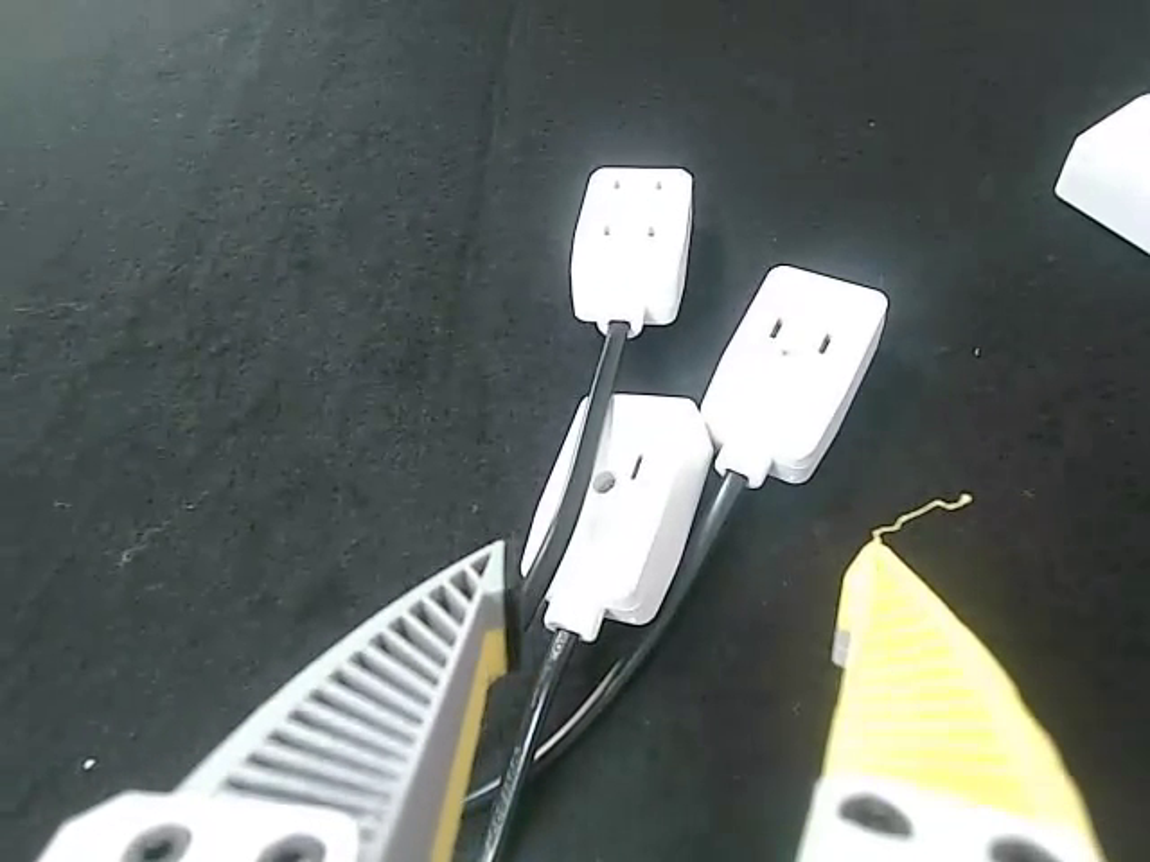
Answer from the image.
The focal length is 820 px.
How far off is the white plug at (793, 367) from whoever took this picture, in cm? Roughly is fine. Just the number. 19
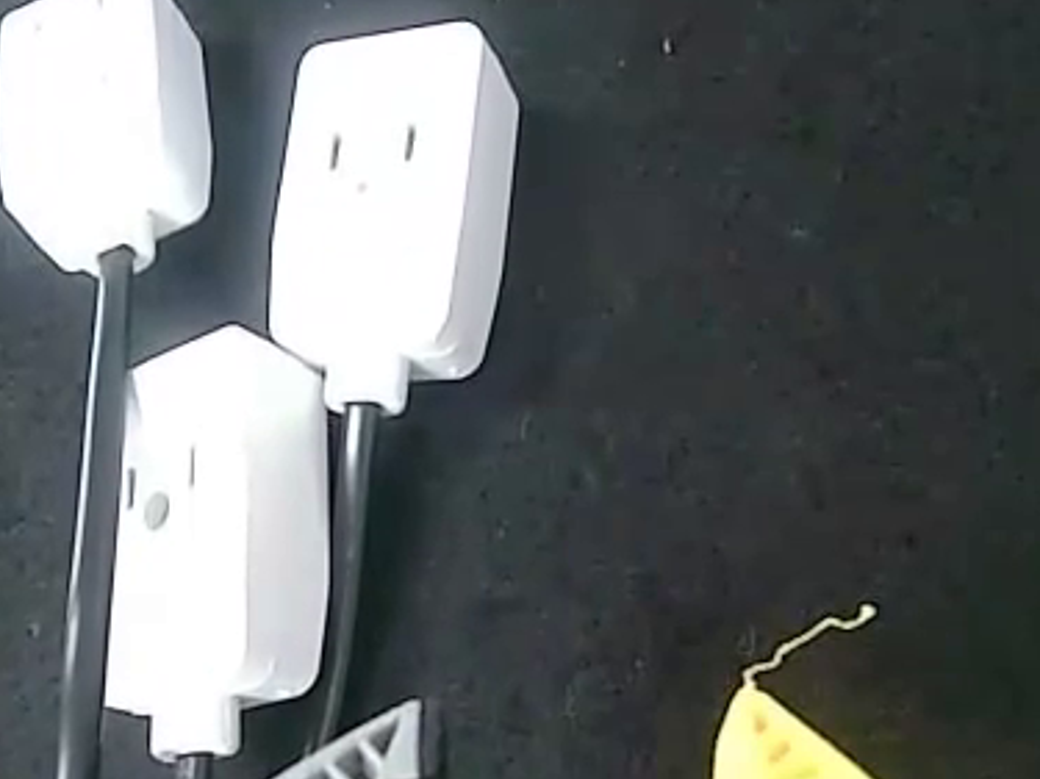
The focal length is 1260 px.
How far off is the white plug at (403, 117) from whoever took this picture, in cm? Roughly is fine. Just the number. 18
